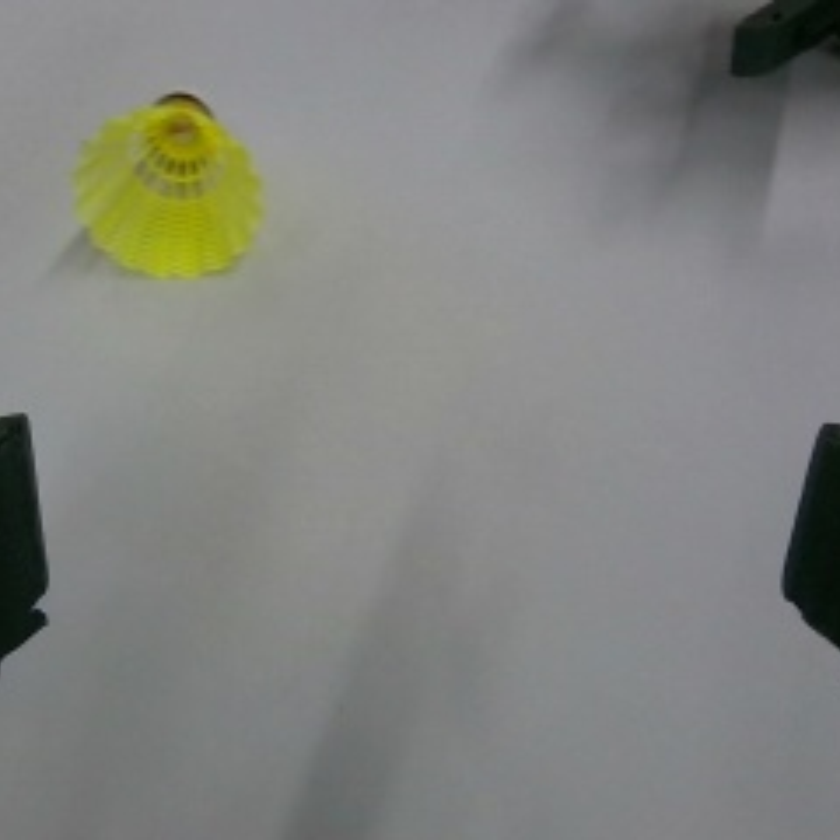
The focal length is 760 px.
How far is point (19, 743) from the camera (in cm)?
20.2
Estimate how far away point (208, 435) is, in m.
0.251
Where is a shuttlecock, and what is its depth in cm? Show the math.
Position in the image: (169, 194)
Edges: (75, 187), (260, 187)
Span in the image = 260 - 75 = 185 px
Actual span: about 6.4 cm
Distance = focal length * actual span / span in the image = 760 * 6.4 / 185 = 26.3 cm
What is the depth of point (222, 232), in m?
0.278
